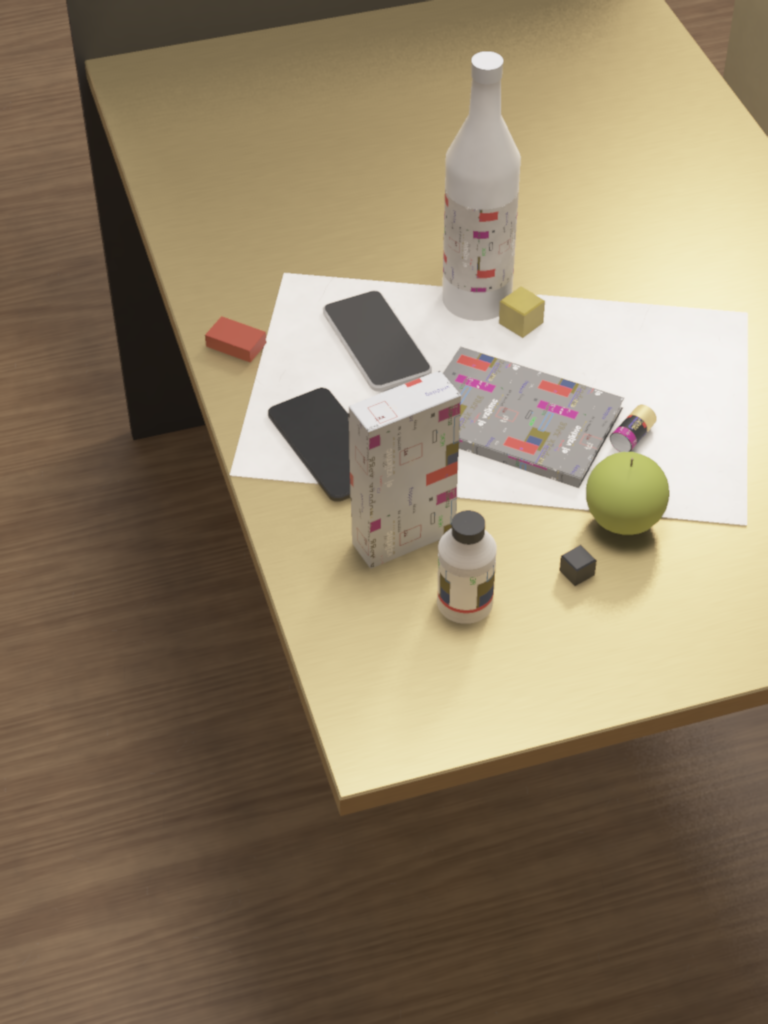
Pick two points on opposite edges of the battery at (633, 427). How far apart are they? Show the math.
Actual span ≈ 5.6 cm
Opposite edges: (615, 448), (651, 408)
Span in pixels = √((651 - 615)² + (448 - 408)²) = 54 px
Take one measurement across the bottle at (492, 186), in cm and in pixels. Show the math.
Actual span ≈ 7.4 cm
Opposite edges: (445, 184), (518, 188)
Span in pixels = √((518 - 445)² + (188 - 184)²) = 73 px
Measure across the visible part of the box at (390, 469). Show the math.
Actual span ≈ 10.1 cm
Opposite edges: (350, 471), (457, 468)
Span in pixels = √((457 - 350)² + (471 - 468)²) = 107 px
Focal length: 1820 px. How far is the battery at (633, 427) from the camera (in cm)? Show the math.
Depth = focal length · actual span / span in pixels = 1820 · 5.6 / 54 = 188.7 cm
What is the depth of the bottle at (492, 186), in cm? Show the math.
Depth = focal length · actual span / span in pixels = 1820 · 7.4 / 73 = 184.5 cm
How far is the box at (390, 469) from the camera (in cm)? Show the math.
Depth = focal length · actual span / span in pixels = 1820 · 10.1 / 107 = 171.8 cm
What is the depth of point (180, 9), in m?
2.289
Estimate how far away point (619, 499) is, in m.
1.699
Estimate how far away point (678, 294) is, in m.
1.991
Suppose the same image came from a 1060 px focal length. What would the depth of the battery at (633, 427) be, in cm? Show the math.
Depth = focal length · actual span / span in pixels = 1060 · 5.6 / 54 = 109.9 cm
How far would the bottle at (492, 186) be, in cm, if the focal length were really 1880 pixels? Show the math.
Depth = focal length · actual span / span in pixels = 1880 · 7.4 / 73 = 190.6 cm
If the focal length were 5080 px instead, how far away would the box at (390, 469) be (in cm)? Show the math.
Depth = focal length · actual span / span in pixels = 5080 · 10.1 / 107 = 479.5 cm
